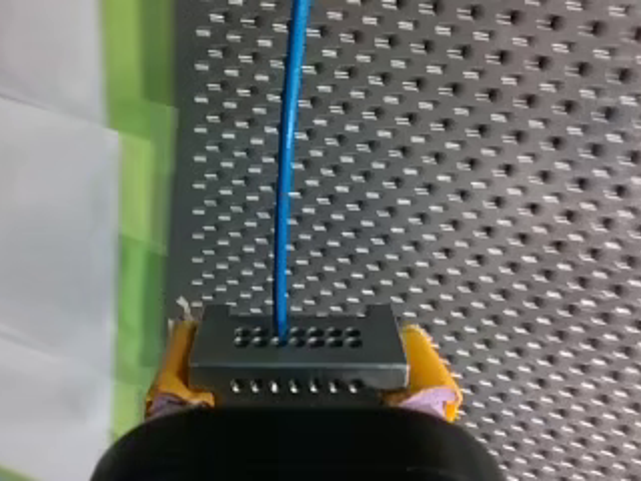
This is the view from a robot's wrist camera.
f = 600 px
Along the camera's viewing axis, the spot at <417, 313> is 41.4 centimetres out.
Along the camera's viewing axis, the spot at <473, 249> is 37.9 centimetres out.
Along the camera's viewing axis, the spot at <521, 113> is 33.7 centimetres out.
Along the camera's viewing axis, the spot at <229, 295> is 44.9 centimetres out.
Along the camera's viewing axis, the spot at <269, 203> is 40.4 centimetres out.
